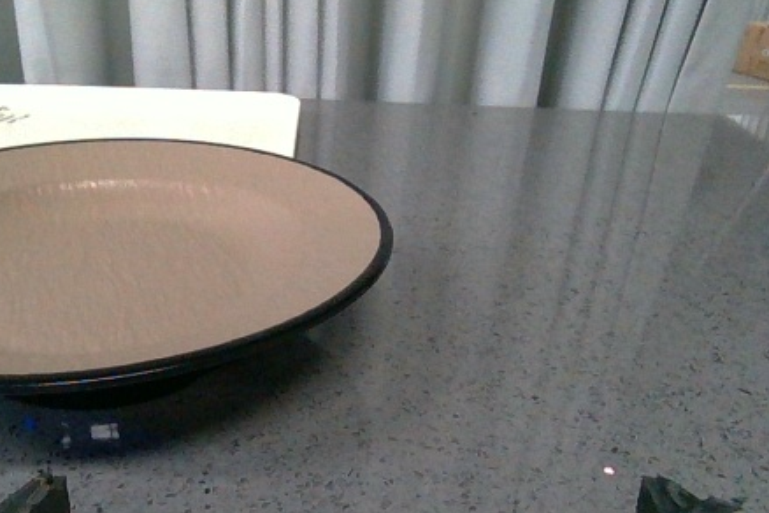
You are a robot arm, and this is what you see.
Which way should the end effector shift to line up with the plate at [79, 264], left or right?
left

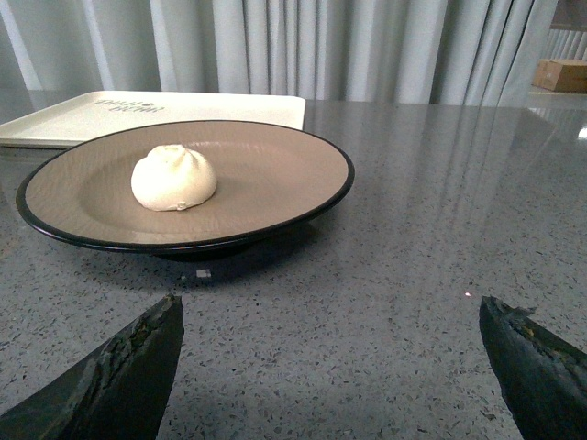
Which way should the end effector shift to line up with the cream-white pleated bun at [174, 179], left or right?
left

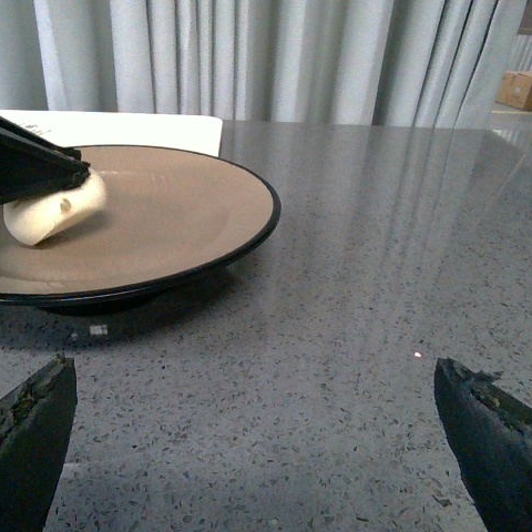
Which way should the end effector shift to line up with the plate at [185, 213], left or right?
left

